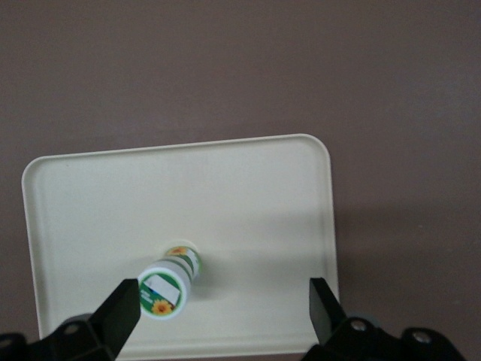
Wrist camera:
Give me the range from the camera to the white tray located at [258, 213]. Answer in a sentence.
The camera is 363 mm from the white tray located at [258, 213].
